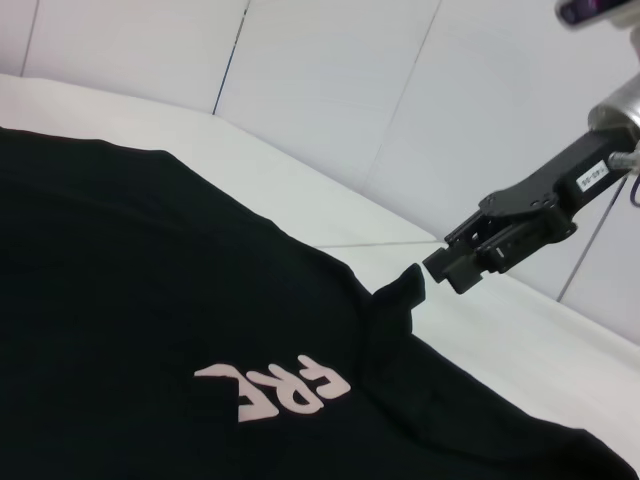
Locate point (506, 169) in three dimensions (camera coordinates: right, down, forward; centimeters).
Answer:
(28.8, -11.0, 91.1)

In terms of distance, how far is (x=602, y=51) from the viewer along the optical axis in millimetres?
830

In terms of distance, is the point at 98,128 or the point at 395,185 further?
the point at 395,185

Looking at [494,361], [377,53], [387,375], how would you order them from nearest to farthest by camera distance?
[387,375]
[494,361]
[377,53]

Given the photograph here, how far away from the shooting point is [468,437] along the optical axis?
40.9 centimetres

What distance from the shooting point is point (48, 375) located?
0.32 meters

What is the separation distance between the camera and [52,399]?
1.008 feet

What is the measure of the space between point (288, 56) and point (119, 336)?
2.666ft

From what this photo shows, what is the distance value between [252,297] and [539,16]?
638 mm

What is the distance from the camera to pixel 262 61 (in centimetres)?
111.4

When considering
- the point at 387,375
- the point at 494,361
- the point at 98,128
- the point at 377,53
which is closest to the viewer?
the point at 387,375

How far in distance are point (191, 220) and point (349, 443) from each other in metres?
0.32

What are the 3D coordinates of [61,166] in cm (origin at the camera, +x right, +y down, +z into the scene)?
(-24.9, -7.6, 60.8)

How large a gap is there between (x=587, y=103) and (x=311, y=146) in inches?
17.78

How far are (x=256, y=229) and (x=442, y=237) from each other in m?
0.41

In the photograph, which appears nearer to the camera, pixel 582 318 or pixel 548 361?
pixel 548 361

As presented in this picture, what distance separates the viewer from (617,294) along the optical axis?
844 millimetres

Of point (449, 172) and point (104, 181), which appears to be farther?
point (449, 172)

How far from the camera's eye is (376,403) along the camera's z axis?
1.347 ft

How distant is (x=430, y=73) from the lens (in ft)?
3.15

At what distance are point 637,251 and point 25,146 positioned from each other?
763 mm

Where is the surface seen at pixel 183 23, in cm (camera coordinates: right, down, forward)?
(-22.1, -37.6, 104.8)

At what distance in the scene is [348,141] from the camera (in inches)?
41.33
